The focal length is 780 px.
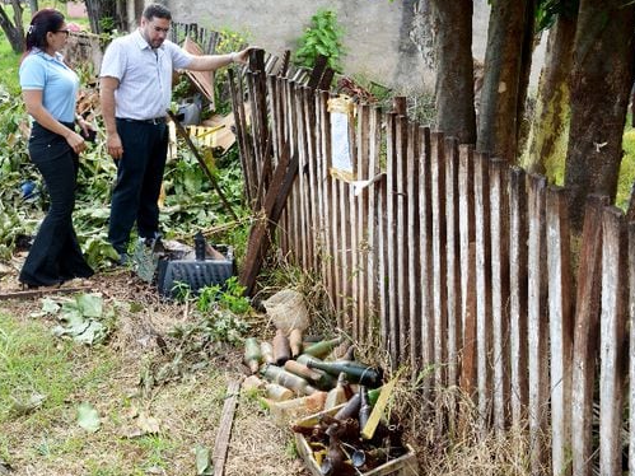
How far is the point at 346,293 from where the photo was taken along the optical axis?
4605 millimetres

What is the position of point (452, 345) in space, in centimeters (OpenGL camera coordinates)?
(58, -46, -339)

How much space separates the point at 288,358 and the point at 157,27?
2597mm

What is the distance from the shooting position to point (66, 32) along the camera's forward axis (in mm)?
5166

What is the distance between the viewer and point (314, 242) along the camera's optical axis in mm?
5009

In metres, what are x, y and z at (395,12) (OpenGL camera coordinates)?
(1.39, 4.06, -14.20)

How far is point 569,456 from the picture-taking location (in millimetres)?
2812

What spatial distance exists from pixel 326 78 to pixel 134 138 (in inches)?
58.7

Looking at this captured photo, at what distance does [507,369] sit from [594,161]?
121 centimetres

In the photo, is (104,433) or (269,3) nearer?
(104,433)

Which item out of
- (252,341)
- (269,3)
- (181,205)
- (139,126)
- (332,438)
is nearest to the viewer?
(332,438)

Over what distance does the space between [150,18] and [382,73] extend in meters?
9.39

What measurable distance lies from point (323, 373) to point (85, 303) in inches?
73.4

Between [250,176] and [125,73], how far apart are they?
1438 mm

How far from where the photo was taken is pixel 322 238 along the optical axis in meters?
4.85

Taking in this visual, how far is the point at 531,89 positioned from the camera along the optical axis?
45.4 feet

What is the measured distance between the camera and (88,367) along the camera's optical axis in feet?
14.8

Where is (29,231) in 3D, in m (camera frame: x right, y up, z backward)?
(-2.41, 0.06, -6.47)

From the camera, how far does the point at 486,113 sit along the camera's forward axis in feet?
15.1

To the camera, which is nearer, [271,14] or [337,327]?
[337,327]

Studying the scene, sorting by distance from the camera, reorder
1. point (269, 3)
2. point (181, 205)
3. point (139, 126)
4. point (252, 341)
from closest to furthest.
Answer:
point (252, 341) → point (139, 126) → point (181, 205) → point (269, 3)

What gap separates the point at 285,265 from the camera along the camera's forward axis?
5.42 metres

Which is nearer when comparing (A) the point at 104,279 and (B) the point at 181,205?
(A) the point at 104,279
